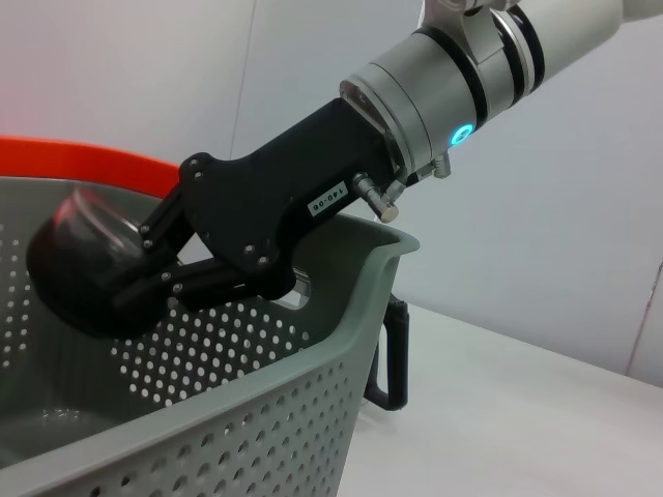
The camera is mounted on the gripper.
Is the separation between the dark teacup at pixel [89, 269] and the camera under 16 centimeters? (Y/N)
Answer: N
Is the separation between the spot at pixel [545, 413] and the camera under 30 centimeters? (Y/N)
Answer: N
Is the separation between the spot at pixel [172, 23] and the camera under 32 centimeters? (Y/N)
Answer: N
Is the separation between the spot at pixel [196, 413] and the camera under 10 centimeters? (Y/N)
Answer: N
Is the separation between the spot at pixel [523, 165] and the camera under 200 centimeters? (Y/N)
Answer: Y
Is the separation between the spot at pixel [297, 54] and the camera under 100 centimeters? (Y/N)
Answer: Y
